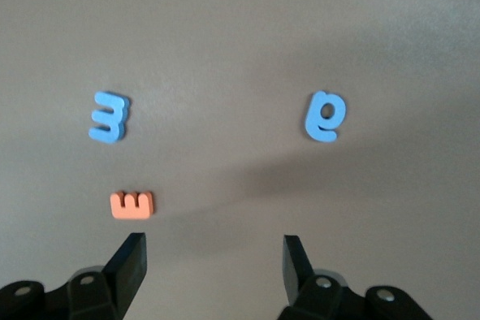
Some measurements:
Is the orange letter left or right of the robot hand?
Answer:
Left
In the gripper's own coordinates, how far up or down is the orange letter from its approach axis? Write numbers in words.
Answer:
Up by three millimetres
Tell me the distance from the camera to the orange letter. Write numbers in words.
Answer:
Two hundred forty-four millimetres
